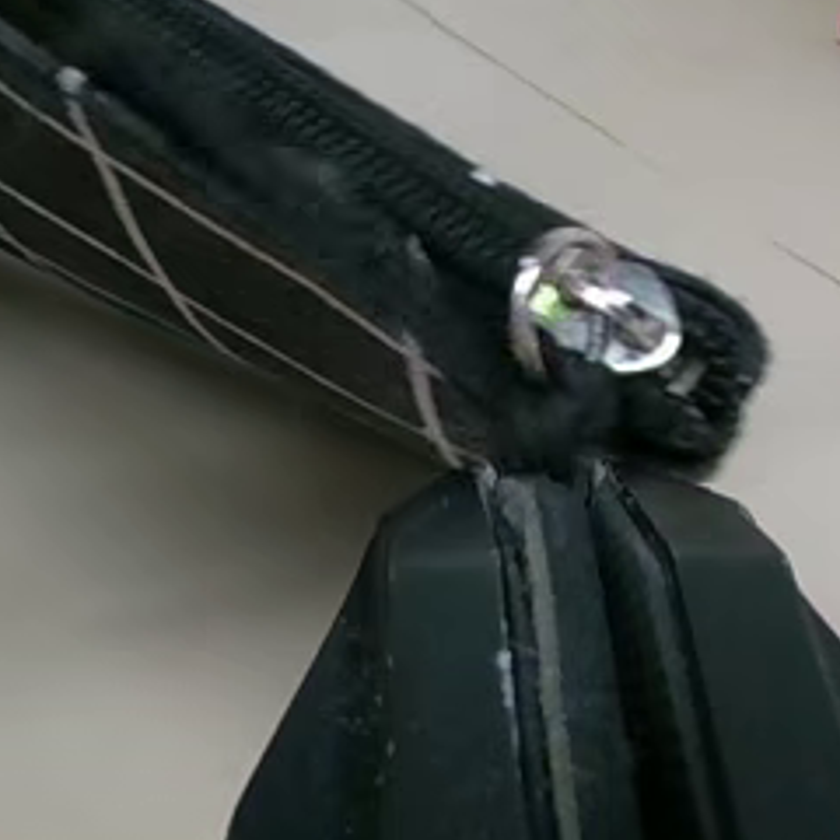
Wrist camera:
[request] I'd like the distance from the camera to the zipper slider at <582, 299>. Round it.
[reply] 11cm
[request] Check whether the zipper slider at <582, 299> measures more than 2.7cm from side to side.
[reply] nope
